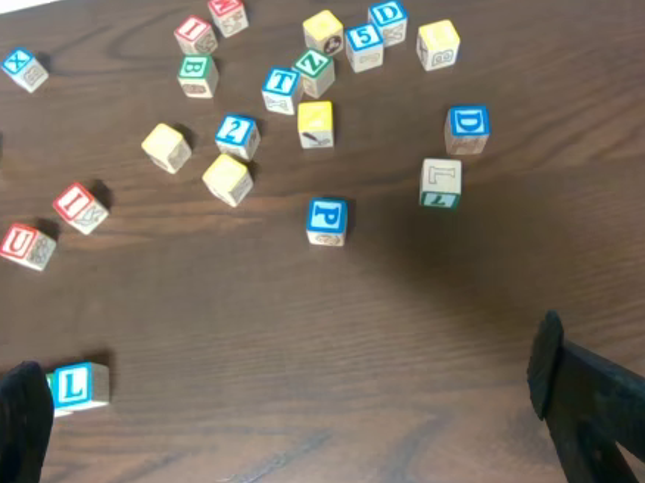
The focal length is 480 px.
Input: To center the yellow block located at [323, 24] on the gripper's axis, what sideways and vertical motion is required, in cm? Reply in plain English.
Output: You'd move 3.8 centimeters right and 5.1 centimeters up.
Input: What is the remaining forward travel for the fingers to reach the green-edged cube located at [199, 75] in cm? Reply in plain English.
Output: Around 41.1 centimeters to go.
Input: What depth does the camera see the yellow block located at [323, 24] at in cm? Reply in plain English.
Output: 47.0 centimeters.
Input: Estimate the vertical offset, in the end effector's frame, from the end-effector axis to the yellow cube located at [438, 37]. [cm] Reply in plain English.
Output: Should be 4.1 centimeters up.
